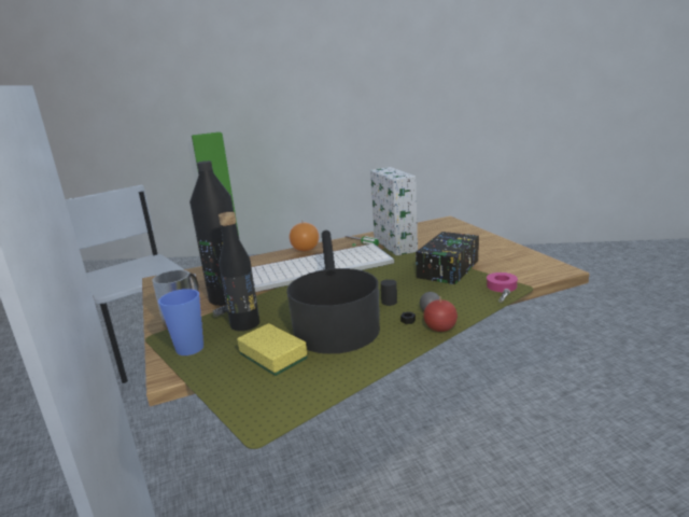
I want to know how far the cylinder near 389,292 is from the camera. Answer in cm. Round it. -> 103
For this image, determine the depth of the pot near 334,320. Answer in cm. Round it. -> 85
Pixel 396,303 — depth? Answer in cm. Round it. -> 104
Find the distance between the bottle near 237,277 and the camera. Answer in cm. Round it. -> 94
